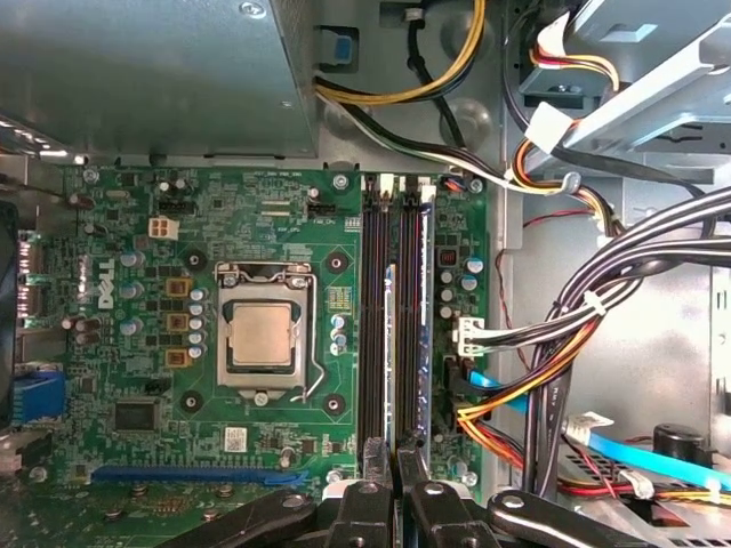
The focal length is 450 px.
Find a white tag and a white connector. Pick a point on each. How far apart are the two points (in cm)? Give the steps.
White tag: at (549, 126), depth ≈ 17.3 cm
White connector: at (161, 227), depth ≈ 22.9 cm
Difference across the image ≈ 17.8 cm
Depth difference = 22.9 - 17.3 = 5.6 cm
Total distance = √(difference across the image² + depth difference²) = √(17.8² + 5.6²) = 18.7 cm
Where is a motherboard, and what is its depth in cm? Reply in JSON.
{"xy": [209, 316], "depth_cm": 23.9}
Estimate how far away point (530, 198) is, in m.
0.259
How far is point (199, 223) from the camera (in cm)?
24.2
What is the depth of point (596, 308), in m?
0.189
